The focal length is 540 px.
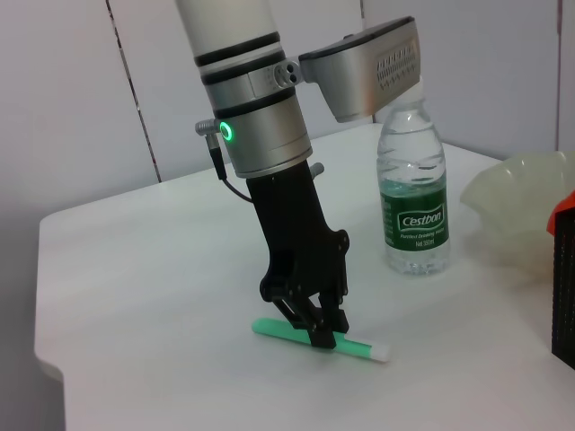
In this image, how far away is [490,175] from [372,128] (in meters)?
0.44

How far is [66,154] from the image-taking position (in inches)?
32.91

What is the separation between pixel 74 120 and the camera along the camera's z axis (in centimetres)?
82.5

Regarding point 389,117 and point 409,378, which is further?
point 389,117

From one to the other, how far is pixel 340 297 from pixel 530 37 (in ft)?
1.39

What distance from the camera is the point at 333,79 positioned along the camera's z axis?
0.32 m

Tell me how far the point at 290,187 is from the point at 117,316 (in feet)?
0.88

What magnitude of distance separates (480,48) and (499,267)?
0.34 meters

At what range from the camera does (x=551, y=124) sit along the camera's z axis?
25.50 inches

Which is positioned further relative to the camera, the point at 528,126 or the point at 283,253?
the point at 528,126

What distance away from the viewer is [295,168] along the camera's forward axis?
0.36 meters

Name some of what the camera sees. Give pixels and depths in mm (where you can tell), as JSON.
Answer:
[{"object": "knife", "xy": [278, 329], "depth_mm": 456}, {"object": "water bottle", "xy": [411, 206]}]

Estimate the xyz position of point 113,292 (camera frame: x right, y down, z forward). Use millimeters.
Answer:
(-190, 80, 579)

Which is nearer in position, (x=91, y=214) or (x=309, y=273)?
(x=309, y=273)

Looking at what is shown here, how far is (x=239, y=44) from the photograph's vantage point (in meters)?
0.33

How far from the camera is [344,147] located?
2.956 feet

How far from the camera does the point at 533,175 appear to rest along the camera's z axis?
57.0cm

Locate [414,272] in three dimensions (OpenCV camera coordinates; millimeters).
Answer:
(112, 52, 504)
